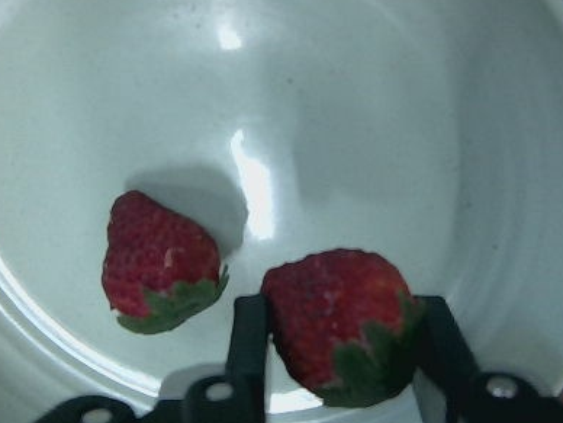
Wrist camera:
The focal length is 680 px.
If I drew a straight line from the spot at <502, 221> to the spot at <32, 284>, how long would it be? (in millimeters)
139 mm
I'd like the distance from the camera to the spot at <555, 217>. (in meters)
0.162 m
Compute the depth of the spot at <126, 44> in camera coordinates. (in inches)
6.6 in
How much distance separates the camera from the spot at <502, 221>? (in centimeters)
17.0 cm
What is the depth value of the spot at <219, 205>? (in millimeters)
188 mm
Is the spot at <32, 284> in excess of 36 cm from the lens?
no
